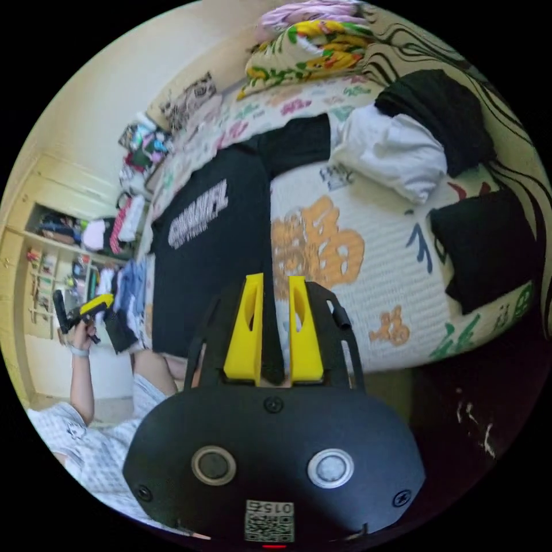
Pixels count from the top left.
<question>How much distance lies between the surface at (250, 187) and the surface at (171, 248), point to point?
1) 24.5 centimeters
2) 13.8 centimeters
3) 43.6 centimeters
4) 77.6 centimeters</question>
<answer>3)</answer>
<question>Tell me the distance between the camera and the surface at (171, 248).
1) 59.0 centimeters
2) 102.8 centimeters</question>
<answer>1)</answer>
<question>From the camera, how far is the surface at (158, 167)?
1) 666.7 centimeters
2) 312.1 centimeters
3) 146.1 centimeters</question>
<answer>3)</answer>
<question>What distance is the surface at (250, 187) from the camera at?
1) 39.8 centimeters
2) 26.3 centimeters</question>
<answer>1)</answer>
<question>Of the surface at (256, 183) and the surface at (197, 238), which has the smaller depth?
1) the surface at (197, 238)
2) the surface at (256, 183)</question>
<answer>2)</answer>
